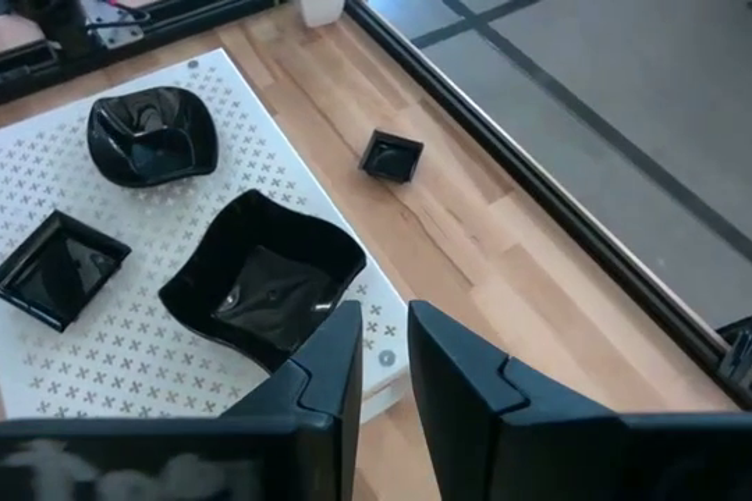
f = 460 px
Q: Along the approach axis only, how far from the fingertips to the black plate at (64, 262)?
Options: 29.0 cm | 16.6 cm | 9.5 cm | 50.5 cm
A: 16.6 cm
Q: Left or right of the gripper: the black plate at (64, 262)?
Options: left | right
A: left
